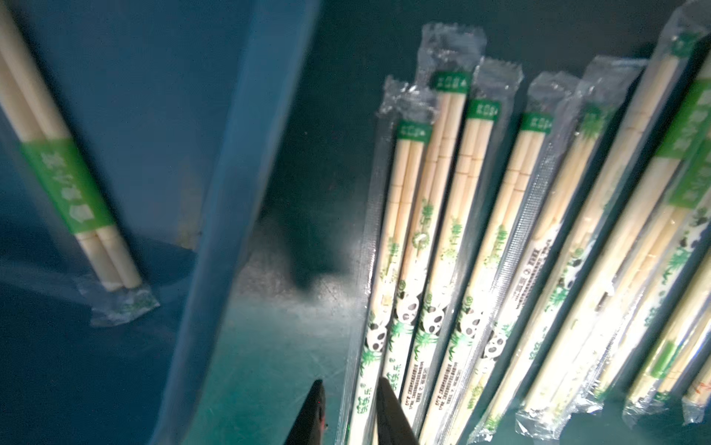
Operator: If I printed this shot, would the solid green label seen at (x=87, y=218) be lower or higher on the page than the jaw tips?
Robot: higher
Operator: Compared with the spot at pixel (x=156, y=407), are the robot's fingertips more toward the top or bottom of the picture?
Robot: top
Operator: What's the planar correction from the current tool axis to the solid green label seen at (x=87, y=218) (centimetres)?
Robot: left by 9.7 / up by 5.1
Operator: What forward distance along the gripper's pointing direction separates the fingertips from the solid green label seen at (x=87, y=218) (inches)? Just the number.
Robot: 0.8
